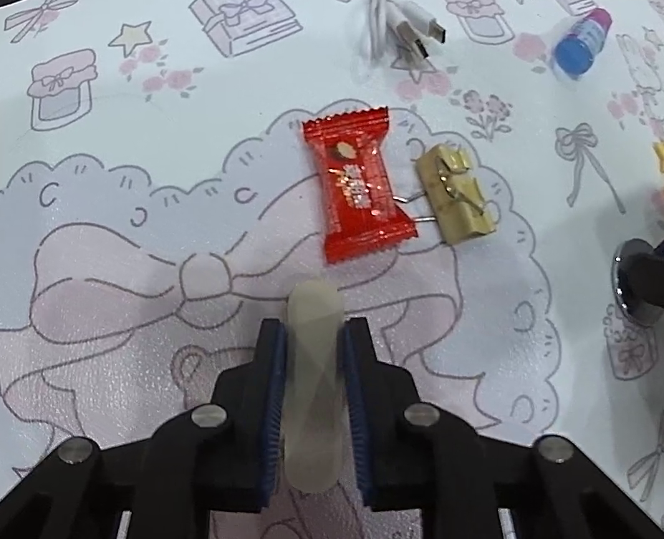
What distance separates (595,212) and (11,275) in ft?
0.718

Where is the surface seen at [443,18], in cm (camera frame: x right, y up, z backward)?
(5.1, 10.8, -16.6)

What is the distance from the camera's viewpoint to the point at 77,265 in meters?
0.125

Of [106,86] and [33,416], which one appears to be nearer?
[33,416]

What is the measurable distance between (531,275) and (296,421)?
93mm

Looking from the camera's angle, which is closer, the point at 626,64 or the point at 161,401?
the point at 161,401

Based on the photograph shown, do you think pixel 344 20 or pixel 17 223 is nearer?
pixel 17 223

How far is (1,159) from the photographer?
12.7 centimetres

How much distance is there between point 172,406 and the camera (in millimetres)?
121

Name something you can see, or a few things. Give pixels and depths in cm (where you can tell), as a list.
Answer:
- red sweet wrapper [357,191]: 13.0 cm
- gold binder clip [454,195]: 13.5 cm
- white USB cable [390,8]
- white patterned mat [231,88]: 14.5 cm

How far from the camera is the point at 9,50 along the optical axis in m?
0.135

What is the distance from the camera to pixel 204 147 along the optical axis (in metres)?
0.139

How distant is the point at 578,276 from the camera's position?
0.485 feet

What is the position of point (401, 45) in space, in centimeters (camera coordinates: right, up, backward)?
(2.9, 8.9, -15.9)

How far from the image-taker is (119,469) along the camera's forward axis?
0.230ft

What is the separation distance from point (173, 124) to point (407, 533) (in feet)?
0.516

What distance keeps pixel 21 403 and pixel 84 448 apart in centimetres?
7.1

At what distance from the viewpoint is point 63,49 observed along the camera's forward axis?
13.9 cm
